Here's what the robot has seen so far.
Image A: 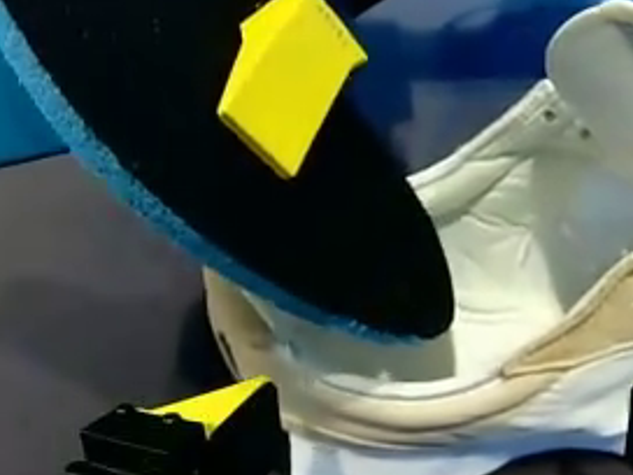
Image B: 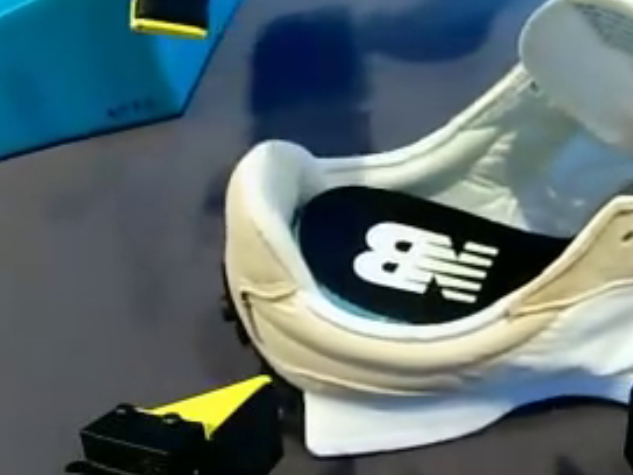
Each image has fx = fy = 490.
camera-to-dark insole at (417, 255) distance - 6.6 in.
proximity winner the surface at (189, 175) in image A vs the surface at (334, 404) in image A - The surface at (189, 175) in image A.
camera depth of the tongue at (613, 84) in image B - 5.2 in.
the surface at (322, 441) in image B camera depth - 7.5 in.
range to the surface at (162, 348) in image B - 10.0 in.
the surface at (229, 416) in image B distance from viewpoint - 3.6 in.
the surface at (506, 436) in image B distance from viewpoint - 7.2 in.
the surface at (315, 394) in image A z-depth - 5.1 in.
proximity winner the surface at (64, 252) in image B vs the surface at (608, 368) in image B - The surface at (608, 368) in image B.
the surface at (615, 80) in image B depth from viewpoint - 5.1 in.
